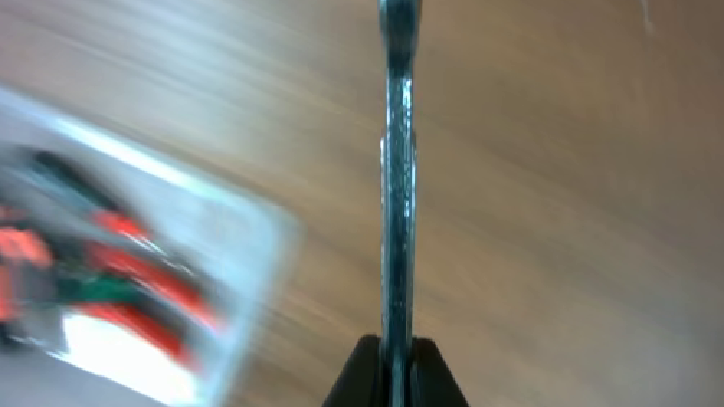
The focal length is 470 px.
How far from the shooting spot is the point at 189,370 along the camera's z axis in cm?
33.3

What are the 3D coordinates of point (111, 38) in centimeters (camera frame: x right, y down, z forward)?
(-17.2, -11.4, 32.9)

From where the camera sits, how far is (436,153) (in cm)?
30.2

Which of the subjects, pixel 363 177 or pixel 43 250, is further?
pixel 43 250

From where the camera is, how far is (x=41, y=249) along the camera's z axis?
344 mm

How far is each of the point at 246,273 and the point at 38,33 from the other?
22.3cm

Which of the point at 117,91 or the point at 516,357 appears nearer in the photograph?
the point at 516,357

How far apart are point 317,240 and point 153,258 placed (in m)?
0.115

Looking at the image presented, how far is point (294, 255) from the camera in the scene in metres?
0.319

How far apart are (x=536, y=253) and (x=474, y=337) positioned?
68 millimetres

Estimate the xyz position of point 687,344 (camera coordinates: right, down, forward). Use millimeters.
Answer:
(209, 91, 286)

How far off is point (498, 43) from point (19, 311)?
379 millimetres

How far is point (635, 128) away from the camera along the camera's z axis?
28.4 cm

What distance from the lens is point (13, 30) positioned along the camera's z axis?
339mm

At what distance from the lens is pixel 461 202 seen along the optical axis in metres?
0.302

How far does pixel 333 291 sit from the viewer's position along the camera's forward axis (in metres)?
0.316

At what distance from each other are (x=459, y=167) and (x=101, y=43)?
0.260 m

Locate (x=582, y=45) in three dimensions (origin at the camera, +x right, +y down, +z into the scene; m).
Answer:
(0.142, -0.102, 0.286)

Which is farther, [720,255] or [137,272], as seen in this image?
[137,272]

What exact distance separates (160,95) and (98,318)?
161 millimetres

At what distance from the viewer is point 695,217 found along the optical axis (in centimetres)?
28.2
